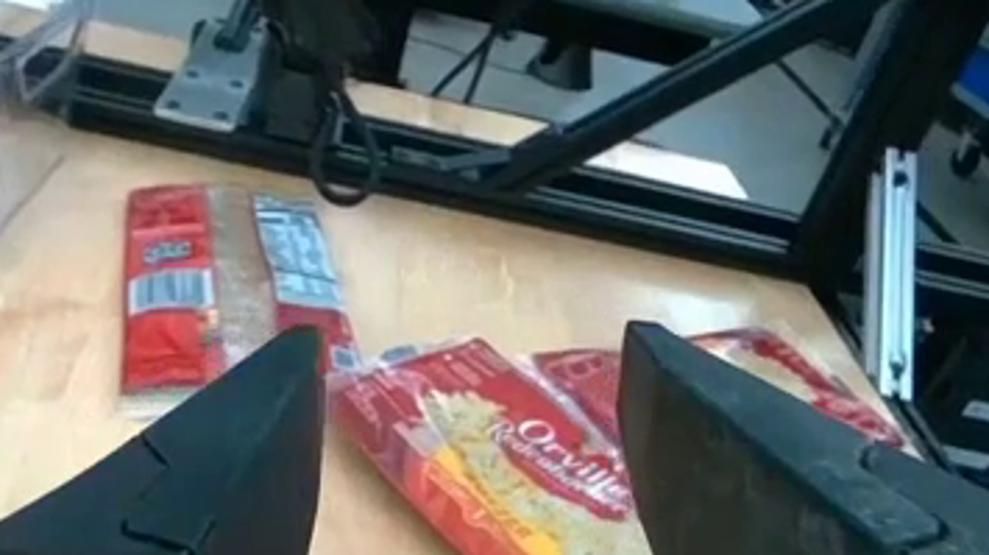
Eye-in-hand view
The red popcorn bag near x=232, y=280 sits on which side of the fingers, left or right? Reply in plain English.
Left!
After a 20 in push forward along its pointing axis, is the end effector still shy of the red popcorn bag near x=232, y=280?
No
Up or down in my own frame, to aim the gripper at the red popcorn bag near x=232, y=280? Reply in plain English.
Shift down.
